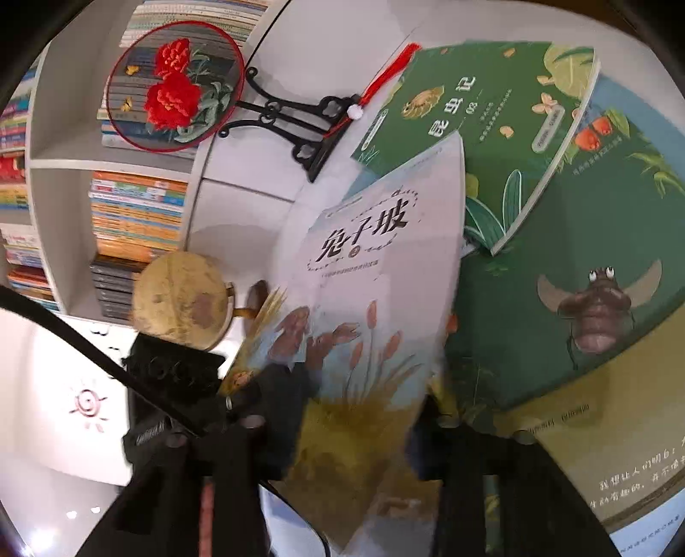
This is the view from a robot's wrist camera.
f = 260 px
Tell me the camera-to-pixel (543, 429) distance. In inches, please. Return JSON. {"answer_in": 3.3}
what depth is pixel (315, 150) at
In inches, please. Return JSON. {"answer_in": 13.6}
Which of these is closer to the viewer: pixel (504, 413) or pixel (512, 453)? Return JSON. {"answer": "pixel (512, 453)"}
